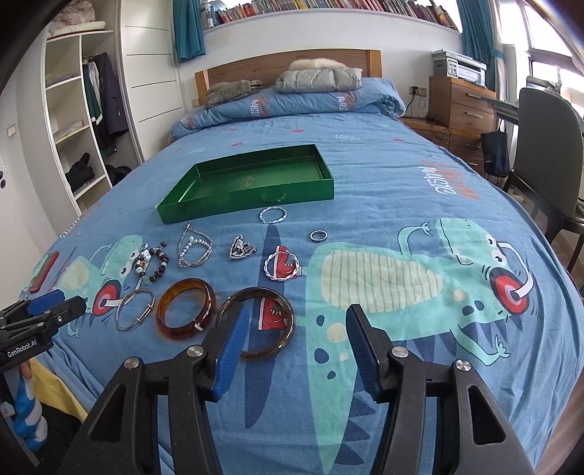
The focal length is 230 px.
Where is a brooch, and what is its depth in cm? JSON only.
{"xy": [241, 249], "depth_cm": 27.0}
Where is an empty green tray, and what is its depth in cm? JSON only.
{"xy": [256, 205], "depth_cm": 34.1}
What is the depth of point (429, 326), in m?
0.176
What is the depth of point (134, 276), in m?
0.272
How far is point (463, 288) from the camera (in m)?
0.195
